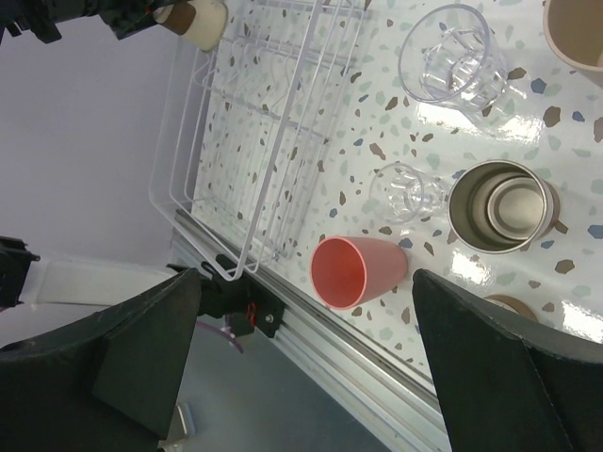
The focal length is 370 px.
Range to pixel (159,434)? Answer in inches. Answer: 4.2 inches.
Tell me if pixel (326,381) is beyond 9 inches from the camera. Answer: Yep.
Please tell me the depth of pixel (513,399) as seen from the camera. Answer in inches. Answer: 3.0 inches.
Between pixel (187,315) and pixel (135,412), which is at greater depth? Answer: Pixel (187,315).
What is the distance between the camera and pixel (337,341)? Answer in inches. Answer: 20.8 inches.
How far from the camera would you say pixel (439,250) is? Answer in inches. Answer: 16.6 inches.
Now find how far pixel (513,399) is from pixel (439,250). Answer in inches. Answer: 14.3 inches.
